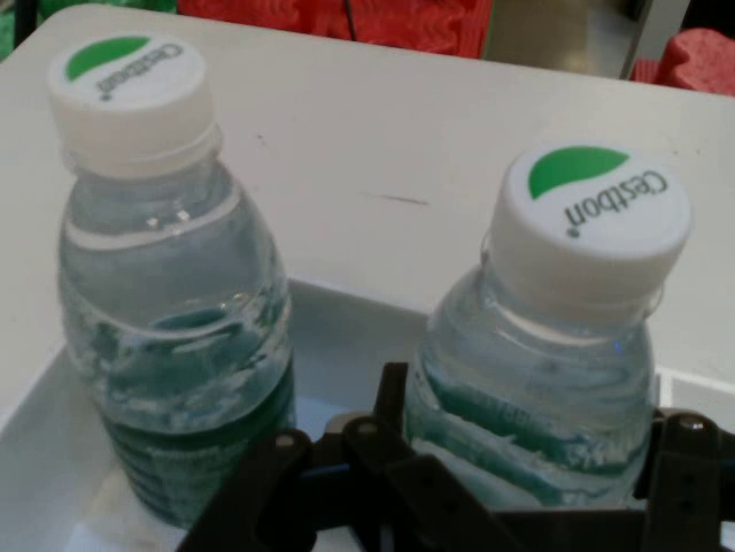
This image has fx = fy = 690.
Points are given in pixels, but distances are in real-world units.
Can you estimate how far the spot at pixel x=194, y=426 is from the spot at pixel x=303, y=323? 8.8 centimetres.
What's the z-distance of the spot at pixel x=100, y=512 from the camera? 27.5 centimetres.
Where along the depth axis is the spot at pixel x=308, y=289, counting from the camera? 25.5 centimetres.
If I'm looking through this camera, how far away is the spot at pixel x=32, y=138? 43.3 centimetres.
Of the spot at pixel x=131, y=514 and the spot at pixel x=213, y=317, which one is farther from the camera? The spot at pixel x=131, y=514.
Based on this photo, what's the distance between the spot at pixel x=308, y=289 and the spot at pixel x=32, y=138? 27.2 centimetres.
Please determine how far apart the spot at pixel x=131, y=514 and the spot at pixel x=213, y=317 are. 14.6 centimetres.
